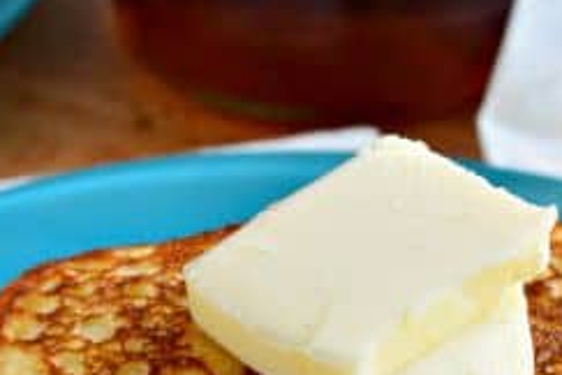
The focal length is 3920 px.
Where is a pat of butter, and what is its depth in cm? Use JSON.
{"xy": [366, 271], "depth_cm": 48.5}
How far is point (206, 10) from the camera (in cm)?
66.9
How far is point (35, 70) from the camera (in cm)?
70.5
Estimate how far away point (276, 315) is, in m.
0.481
